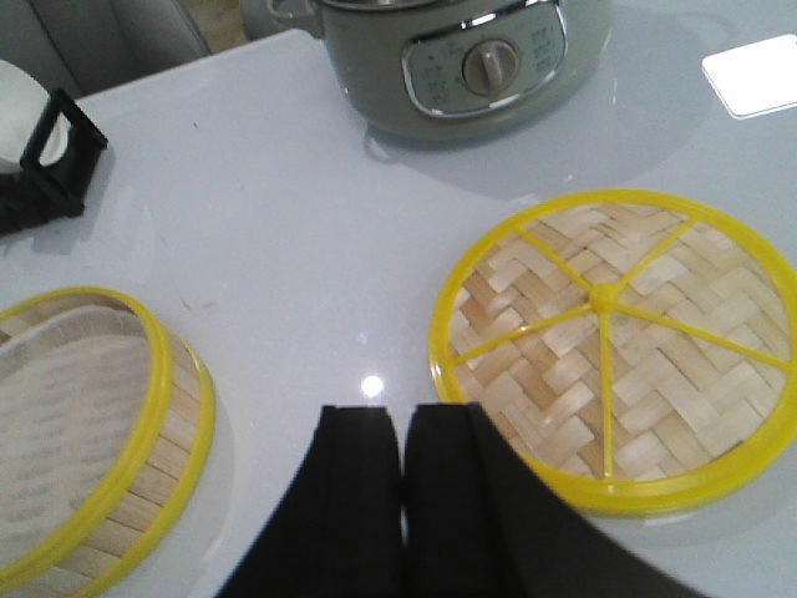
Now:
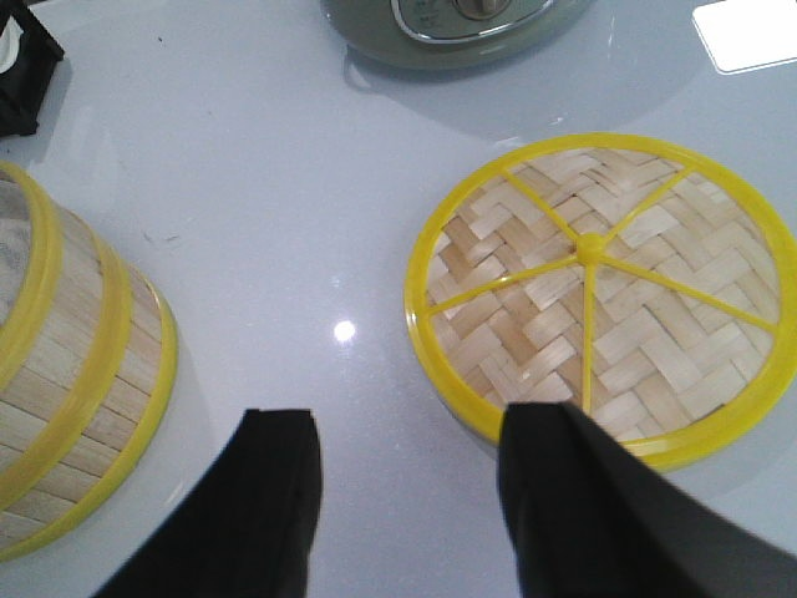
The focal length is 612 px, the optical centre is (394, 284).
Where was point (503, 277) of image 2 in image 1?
[522, 327]
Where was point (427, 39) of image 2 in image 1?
[441, 114]
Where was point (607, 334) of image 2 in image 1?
[623, 378]
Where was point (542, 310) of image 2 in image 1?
[560, 357]
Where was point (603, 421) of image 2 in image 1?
[624, 461]
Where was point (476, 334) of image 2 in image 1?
[498, 382]
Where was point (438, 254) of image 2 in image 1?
[460, 308]
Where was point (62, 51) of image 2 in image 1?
[106, 140]
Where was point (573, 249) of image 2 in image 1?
[587, 299]
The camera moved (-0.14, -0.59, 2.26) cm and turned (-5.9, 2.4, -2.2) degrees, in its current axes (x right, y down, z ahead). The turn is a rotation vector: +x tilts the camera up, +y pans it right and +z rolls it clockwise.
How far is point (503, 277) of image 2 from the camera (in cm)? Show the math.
Same point in image 1: (522, 327)
Lens distortion: small
With the camera's turn undone = (522, 327) rotated by (5.9, -2.4, 2.2) degrees = (495, 268)
Shift in y = 268 − 277 = -9 px, too small to triangulate
Depth ≈ 35.4 cm
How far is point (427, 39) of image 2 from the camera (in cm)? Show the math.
Same point in image 1: (441, 114)
Lens distortion: small
With the camera's turn undone = (441, 114) rotated by (5.9, -2.4, 2.2) degrees = (424, 46)
Shift in y = 46 − 39 = 7 px, too small to triangulate
Depth ≈ 44.0 cm
